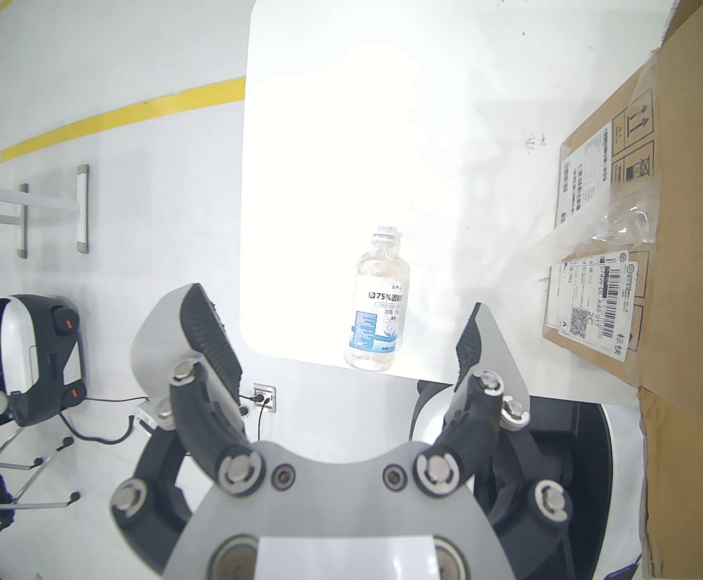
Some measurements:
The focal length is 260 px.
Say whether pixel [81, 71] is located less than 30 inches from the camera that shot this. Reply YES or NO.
NO.
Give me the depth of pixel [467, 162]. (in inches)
About 12.9 inches.
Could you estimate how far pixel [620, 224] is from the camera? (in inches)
About 7.7 inches.
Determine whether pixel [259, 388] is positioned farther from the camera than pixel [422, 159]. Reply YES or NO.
YES.
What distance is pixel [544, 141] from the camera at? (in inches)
About 11.9 inches.
